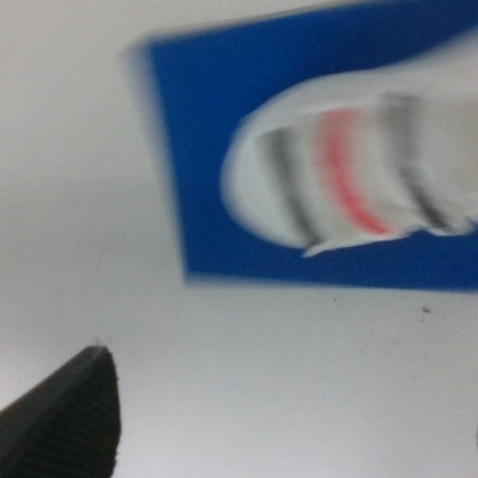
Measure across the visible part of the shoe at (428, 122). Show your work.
Real size ≈ 6.5 cm
Edges: (409, 61), (464, 234)
Size in pixels = sqrt((464 - 409)^2 + (234 - 61)^2) = 182 px
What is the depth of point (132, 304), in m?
0.261
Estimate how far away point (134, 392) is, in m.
0.271
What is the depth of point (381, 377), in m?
0.240
